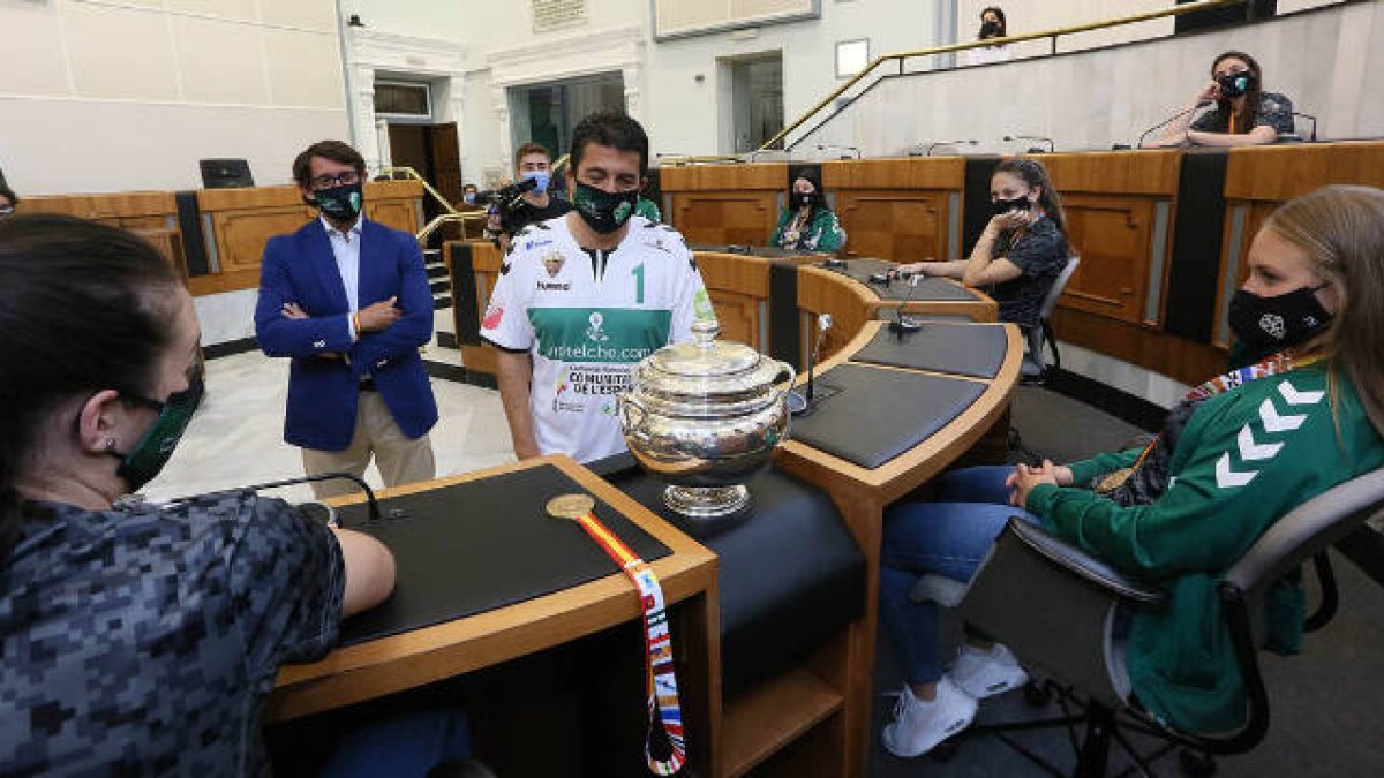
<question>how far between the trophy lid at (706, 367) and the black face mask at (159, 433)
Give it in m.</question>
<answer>0.68</answer>
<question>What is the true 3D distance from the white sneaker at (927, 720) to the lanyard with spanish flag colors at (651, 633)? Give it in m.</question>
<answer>0.99</answer>
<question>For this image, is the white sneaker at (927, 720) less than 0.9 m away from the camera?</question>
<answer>No.</answer>
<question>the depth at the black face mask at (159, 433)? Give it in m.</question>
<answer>0.97</answer>
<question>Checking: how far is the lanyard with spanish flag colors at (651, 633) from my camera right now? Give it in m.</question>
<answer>1.13</answer>
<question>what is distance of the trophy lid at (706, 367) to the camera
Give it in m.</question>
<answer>1.31</answer>
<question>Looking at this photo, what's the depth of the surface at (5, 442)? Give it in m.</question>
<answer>0.84</answer>
